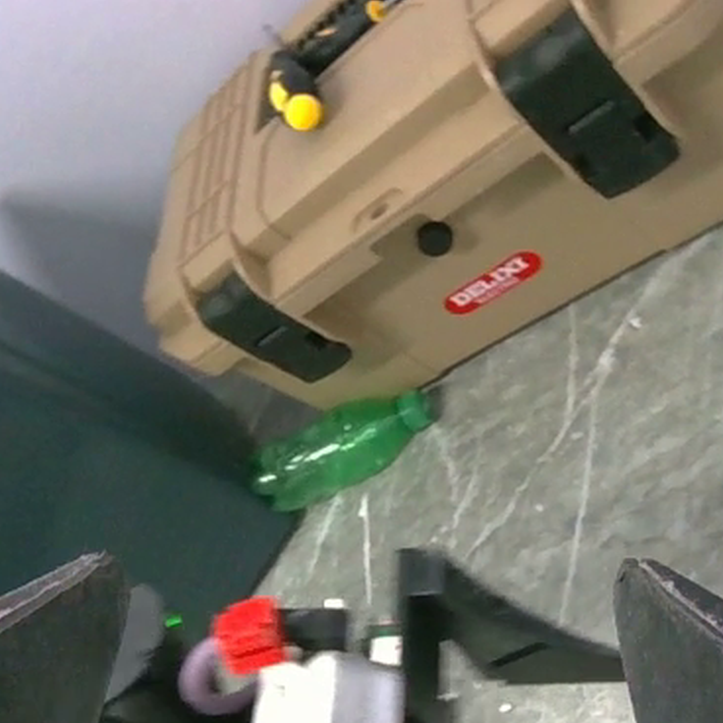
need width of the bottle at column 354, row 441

Around 61 millimetres, I'd say.

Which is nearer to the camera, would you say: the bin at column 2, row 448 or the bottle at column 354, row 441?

The bin is closer.

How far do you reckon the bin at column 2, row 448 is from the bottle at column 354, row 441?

About 255 millimetres apart.

